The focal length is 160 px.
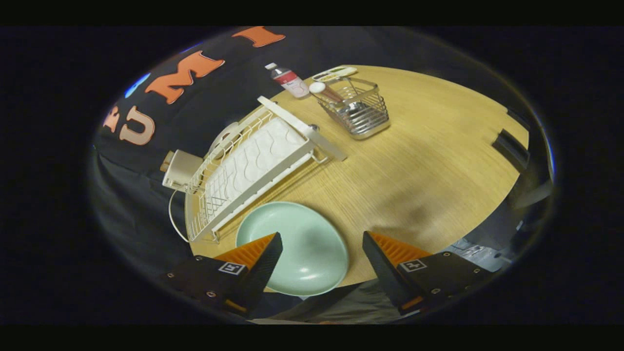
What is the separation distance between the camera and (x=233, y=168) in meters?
0.40

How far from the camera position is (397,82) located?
9.81 inches

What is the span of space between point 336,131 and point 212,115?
2.325 ft

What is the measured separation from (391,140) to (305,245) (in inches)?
8.76

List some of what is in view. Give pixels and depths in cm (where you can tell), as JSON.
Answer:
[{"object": "white dish rack", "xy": [248, 170], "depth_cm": 36.3}, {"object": "wire basket", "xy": [358, 109]}]

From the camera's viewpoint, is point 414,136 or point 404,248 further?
point 414,136

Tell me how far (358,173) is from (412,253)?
0.526 feet

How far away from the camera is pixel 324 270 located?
0.613ft

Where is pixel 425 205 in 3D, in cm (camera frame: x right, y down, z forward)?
(13.6, 3.4, 16.3)

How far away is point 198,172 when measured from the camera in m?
0.40

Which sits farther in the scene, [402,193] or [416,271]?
[402,193]

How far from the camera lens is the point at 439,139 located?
0.581 feet

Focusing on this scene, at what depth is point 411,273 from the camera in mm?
60

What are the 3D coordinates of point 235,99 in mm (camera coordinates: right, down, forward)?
(-389, -456, 597)

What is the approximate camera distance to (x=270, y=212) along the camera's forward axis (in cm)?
26.0

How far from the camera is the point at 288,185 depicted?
288mm

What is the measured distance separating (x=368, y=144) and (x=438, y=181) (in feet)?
0.41

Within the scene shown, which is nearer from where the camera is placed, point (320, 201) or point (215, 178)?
point (320, 201)
